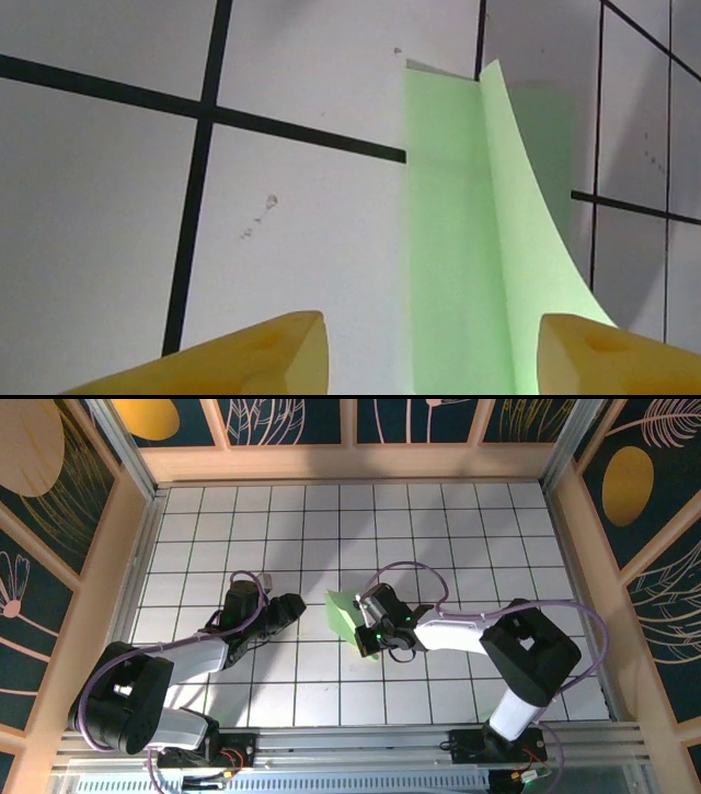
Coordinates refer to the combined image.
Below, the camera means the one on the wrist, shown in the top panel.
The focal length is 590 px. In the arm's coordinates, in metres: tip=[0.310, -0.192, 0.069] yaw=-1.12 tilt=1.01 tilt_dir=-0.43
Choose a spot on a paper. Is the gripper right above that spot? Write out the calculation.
Paper: at (462, 259)
Going straight down, the gripper lands at: (220, 297)
Offset right in the picture ≈ 0.090 m
Offset up in the picture ≈ 0.001 m
Picture right, in the arm's axes = (cos(yaw), sin(yaw)) = (cos(-1.12), sin(-1.12)) = (0.436, -0.900)
Picture up, in the arm's axes = (-sin(yaw), cos(yaw)) = (0.900, 0.436)
Move = offset right × picture right + offset up × picture up = 0.090 × (0.436, -0.900) + 0.001 × (0.900, 0.436) = (0.040, -0.081) m
Target = tip + move = (0.310, -0.192) + (0.040, -0.081) = (0.350, -0.273) m
Distance to move = √(0.040² + (-0.081)²) = 0.090 m
Lined up (within 0.02 m)? 0.090 ≥ 0.02, so no
